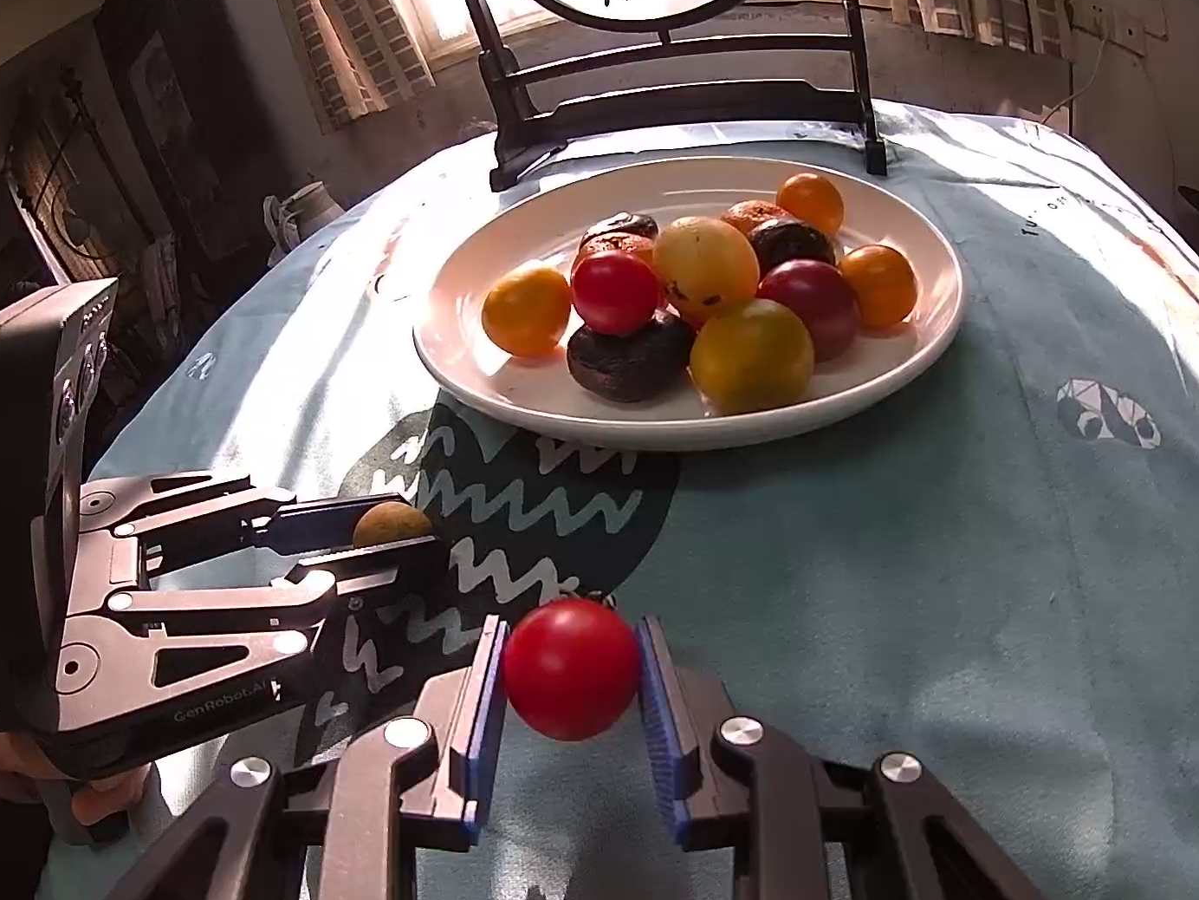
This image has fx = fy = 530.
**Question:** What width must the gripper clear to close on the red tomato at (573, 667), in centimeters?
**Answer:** 3.0 centimeters or so.

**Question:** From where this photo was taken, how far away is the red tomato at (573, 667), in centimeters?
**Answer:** Roughly 10.1 centimeters from the viewpoint.

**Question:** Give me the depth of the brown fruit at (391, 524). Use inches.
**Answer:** About 6.9 inches.

